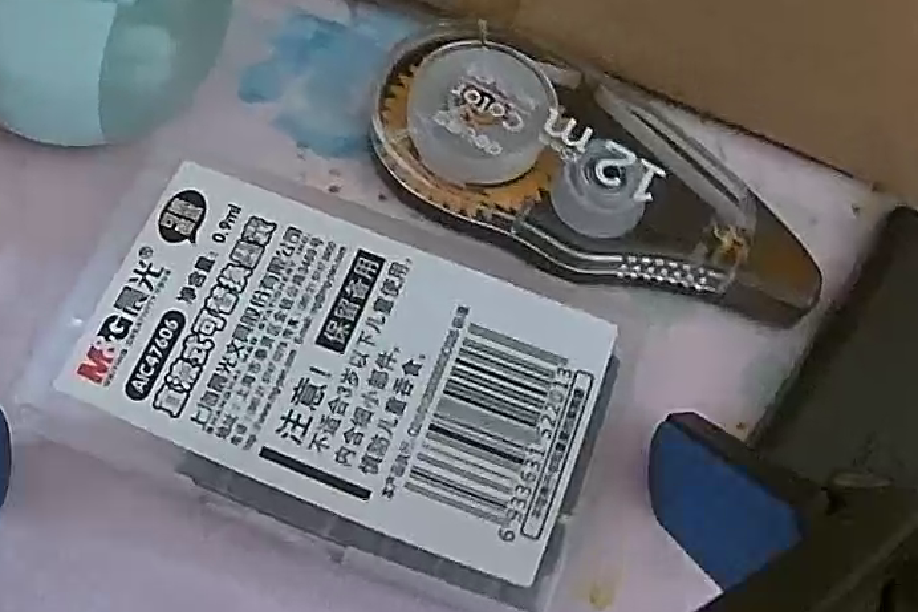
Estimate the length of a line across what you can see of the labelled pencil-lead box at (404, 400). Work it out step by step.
Actual size ≈ 8.3 cm
Edges: (88, 271), (583, 473)
Apparent size = √((583 - 88)² + (473 - 271)²) = 535 px
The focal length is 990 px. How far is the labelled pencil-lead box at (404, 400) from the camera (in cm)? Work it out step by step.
Distance from the camera = focal length × actual size / apparent size = 990 × 8.3 / 535 = 15.4 cm
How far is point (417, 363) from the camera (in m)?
0.146
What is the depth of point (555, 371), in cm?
14.5
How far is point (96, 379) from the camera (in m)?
0.144
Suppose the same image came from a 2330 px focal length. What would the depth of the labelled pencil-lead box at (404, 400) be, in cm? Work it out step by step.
Distance from the camera = focal length × actual size / apparent size = 2330 × 8.3 / 535 = 36.1 cm
